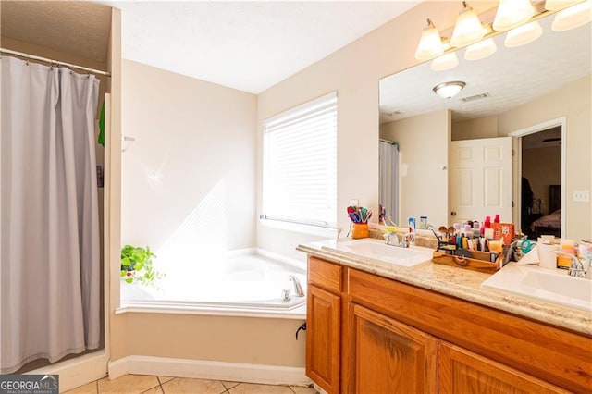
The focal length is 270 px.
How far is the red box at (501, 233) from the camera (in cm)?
131.8
